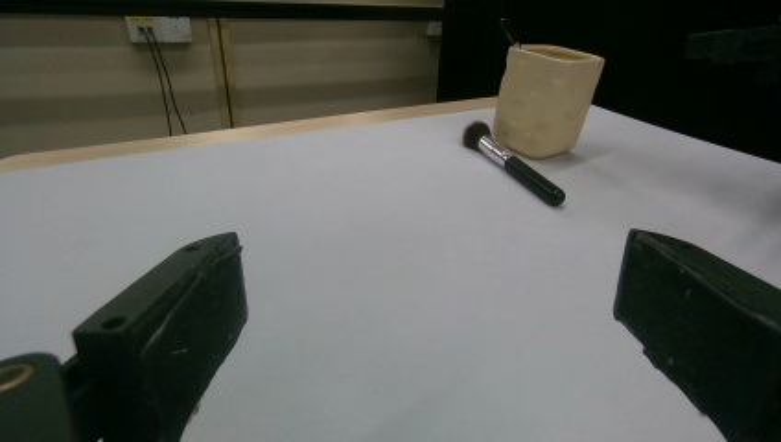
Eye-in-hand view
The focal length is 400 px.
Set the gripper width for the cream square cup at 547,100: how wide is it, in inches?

About 3.9 inches

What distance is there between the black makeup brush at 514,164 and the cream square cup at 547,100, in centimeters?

About 7.9 centimeters

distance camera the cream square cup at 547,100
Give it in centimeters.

About 41.4 centimeters

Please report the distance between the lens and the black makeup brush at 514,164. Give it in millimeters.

About 405 millimeters

